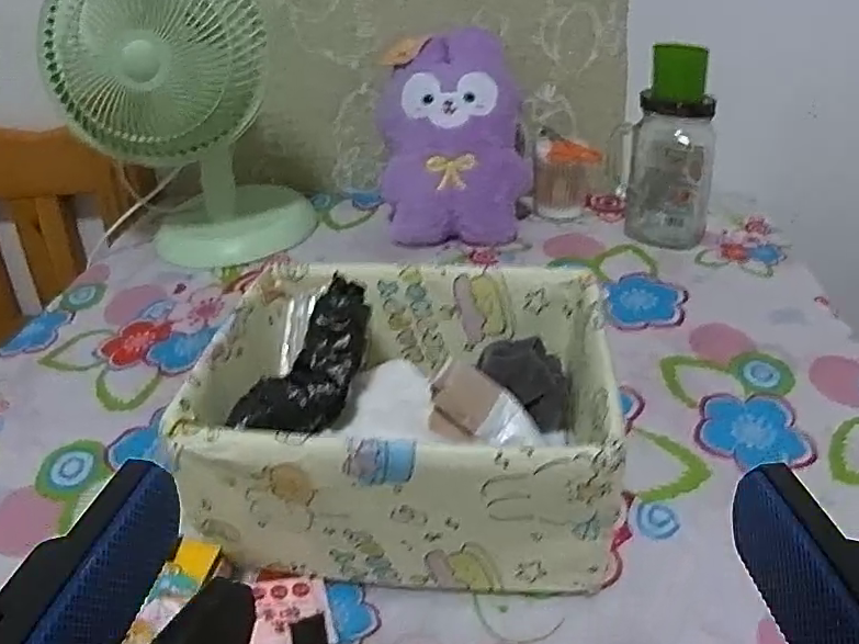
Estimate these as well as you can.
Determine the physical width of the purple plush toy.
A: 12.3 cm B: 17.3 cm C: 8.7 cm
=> A
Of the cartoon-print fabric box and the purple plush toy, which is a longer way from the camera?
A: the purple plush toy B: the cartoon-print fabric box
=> A
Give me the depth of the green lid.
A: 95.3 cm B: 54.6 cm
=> B
